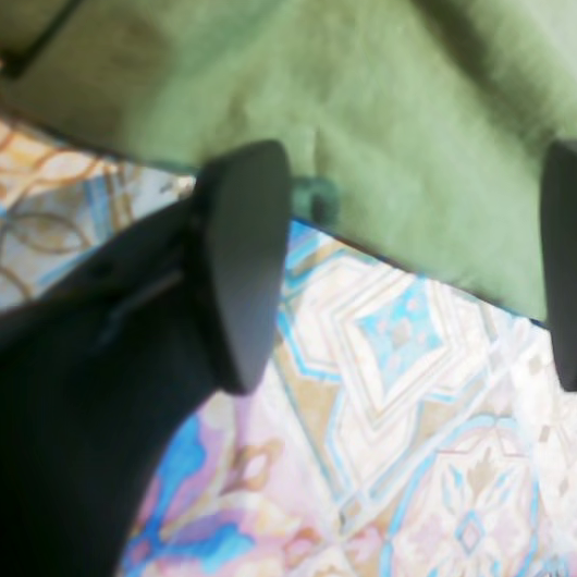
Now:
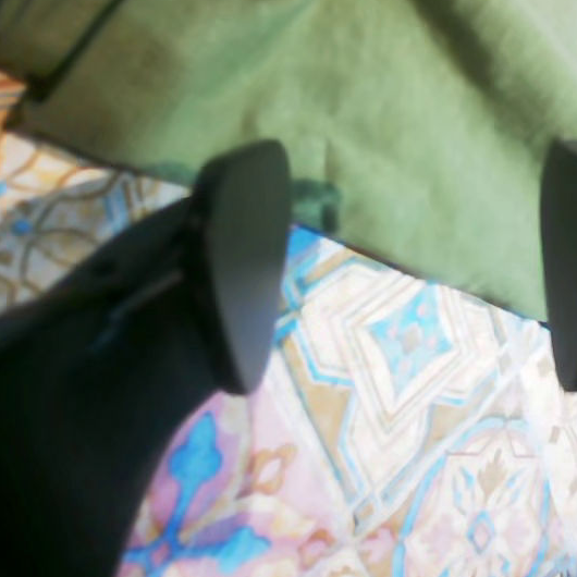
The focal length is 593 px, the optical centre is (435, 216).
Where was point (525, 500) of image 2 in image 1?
[514, 499]
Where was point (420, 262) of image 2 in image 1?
[412, 256]
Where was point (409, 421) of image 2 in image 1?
[398, 418]
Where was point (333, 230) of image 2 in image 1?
[324, 221]
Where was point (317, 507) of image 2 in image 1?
[303, 505]
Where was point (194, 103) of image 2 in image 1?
[179, 86]
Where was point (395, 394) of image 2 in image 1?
[384, 390]
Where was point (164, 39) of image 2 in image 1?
[148, 16]
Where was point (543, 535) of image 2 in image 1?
[533, 535]
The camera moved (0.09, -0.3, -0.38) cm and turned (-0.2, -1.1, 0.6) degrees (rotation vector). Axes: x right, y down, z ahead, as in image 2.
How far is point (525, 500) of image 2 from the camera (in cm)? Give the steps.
Same point in image 1: (514, 499)
Lens distortion: small
With the camera's turn undone = (514, 499) rotated by (0.2, 1.1, -0.6) degrees = (528, 496)
Parallax in y = 496 − 500 = -4 px, too small to triangulate
Depth ≈ 24.7 cm
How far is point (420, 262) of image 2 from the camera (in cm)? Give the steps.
Same point in image 1: (412, 256)
Lens distortion: small
With the camera's turn undone = (412, 256) rotated by (0.2, 1.1, -0.6) degrees = (424, 254)
Parallax in y = 254 − 262 = -8 px, too small to triangulate
Depth ≈ 19.6 cm
